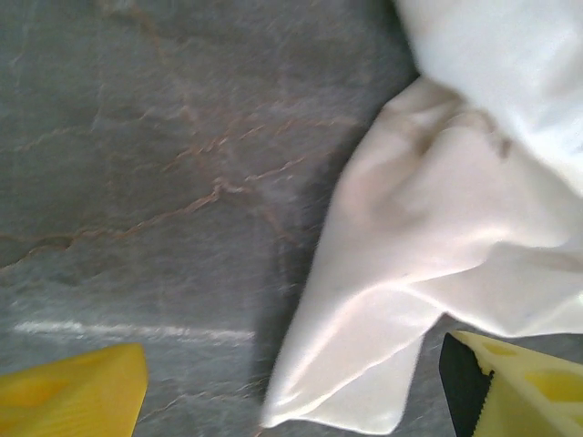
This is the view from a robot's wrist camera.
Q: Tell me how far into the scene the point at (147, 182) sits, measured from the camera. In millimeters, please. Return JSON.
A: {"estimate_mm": 127}
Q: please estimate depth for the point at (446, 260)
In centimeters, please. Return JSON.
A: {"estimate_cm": 14.5}
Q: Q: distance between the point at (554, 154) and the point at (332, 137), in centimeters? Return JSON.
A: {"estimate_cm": 9.7}
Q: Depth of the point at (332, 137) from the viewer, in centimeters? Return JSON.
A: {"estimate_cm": 15.1}
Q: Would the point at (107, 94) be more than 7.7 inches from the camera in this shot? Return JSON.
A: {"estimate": false}
